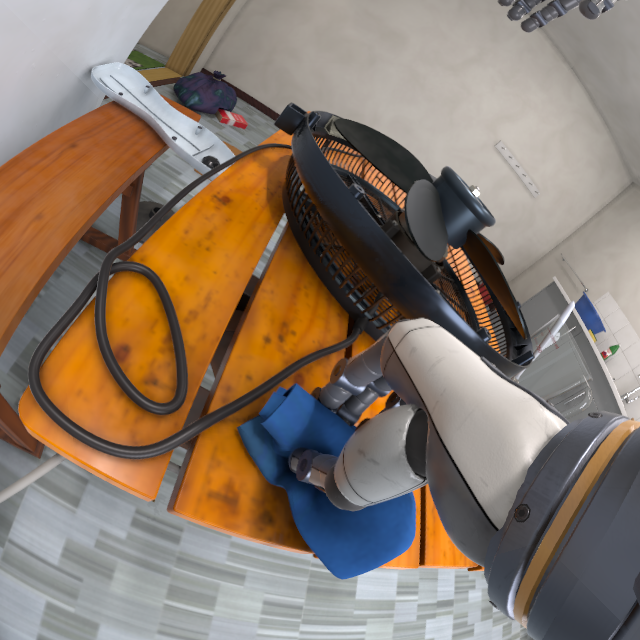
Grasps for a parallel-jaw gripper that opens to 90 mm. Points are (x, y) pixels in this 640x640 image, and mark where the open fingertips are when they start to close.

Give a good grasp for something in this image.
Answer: [[82, 330], [191, 335]]

